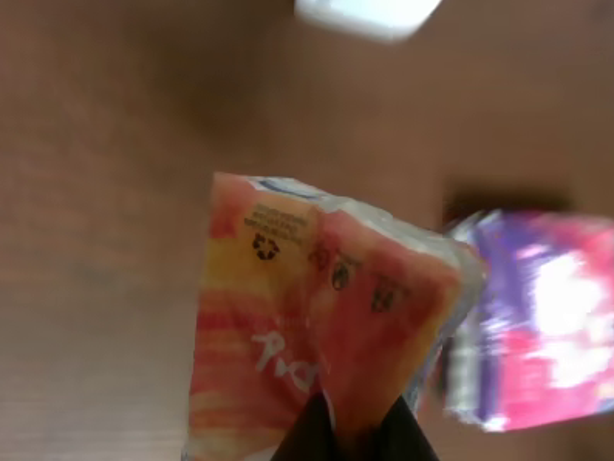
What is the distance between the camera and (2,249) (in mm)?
265

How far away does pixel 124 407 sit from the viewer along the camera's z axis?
275mm

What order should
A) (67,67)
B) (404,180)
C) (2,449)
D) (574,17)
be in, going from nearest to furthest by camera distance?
(2,449) < (67,67) < (404,180) < (574,17)

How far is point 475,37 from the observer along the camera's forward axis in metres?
0.37

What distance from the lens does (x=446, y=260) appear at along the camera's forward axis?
0.268ft

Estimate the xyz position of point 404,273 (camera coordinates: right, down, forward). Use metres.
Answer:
(0.016, 0.007, 0.080)

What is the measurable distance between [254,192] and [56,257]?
20.7 centimetres

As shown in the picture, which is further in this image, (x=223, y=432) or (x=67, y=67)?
(x=67, y=67)

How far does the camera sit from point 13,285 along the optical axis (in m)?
0.27

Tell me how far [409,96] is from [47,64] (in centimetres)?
21.9

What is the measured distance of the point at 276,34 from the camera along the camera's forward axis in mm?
320

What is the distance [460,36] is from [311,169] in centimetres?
15.8

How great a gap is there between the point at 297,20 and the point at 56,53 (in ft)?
0.46

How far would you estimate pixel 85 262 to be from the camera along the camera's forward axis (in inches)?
10.85

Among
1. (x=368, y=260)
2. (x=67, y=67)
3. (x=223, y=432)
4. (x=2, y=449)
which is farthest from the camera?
(x=67, y=67)

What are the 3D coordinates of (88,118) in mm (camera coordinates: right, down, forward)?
(-117, -60, 283)

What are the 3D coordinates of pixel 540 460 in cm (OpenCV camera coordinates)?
(17.5, 17.3, 35.7)

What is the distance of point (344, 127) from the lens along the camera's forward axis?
1.082ft

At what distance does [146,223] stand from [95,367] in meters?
0.08

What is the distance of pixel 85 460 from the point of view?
266mm

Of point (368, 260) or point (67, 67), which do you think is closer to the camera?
point (368, 260)

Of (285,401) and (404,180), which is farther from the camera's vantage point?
(404,180)

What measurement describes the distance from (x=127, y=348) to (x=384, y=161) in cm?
19.5
